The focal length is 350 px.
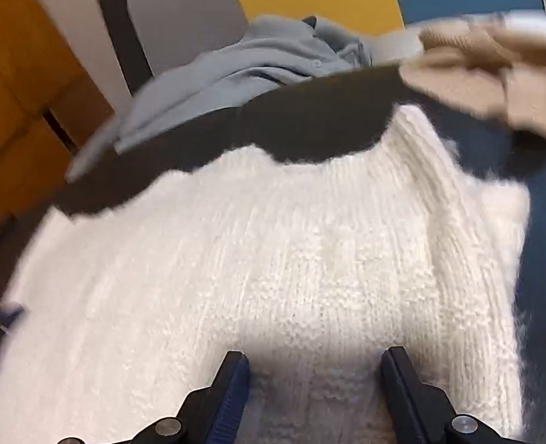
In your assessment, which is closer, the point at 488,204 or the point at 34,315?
the point at 488,204

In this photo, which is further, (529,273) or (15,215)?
(15,215)

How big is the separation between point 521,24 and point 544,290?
63.6 centimetres

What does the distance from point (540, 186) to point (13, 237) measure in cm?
90.7

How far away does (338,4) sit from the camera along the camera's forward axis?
2.388 ft

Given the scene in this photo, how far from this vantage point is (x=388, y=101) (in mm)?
294

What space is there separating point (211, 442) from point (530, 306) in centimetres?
14.4

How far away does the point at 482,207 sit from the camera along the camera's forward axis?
0.168m

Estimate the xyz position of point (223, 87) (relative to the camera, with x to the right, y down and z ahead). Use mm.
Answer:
(-108, -283, 694)

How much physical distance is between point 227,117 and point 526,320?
390mm

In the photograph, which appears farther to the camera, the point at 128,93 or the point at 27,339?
the point at 128,93

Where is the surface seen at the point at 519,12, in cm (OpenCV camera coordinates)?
(56.0, -53.2, 57.2)

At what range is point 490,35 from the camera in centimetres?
22.8

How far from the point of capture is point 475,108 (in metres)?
0.234

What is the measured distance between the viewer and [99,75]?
134.7 cm

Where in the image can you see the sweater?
(290, 265)

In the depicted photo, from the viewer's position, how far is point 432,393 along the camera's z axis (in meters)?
0.079

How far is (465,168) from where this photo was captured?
0.654 ft
